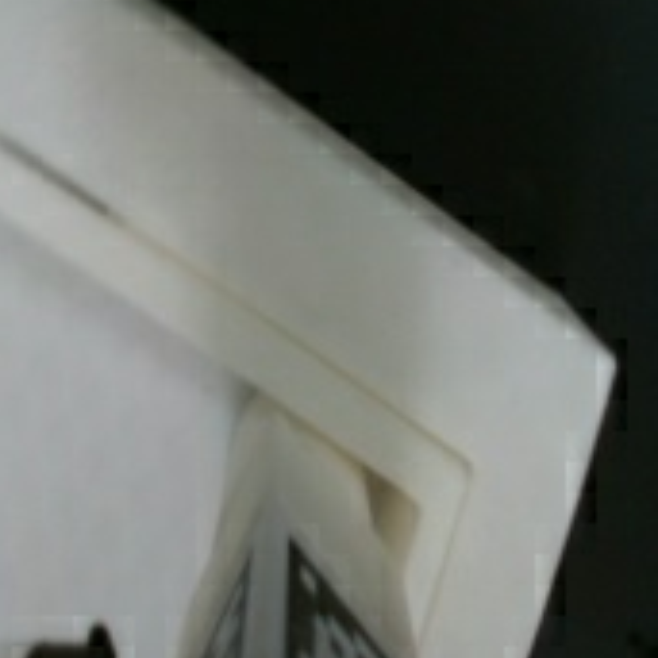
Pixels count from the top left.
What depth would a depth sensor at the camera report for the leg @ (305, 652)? 76 mm
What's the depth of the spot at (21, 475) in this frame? 140 mm
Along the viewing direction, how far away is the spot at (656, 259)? 137 mm
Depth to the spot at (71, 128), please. 103 mm
